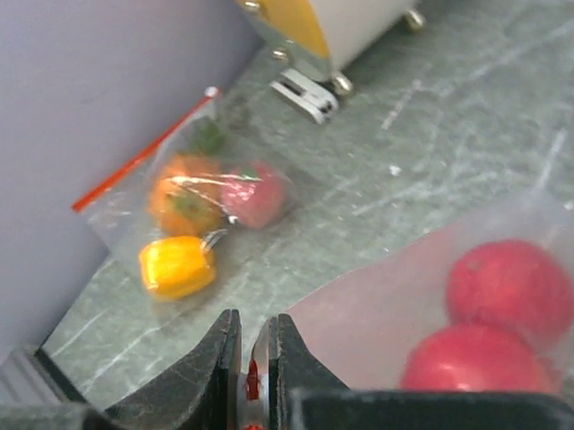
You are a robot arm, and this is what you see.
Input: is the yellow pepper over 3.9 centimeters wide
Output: Yep
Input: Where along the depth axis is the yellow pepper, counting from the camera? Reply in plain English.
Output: Approximately 54.9 centimeters.
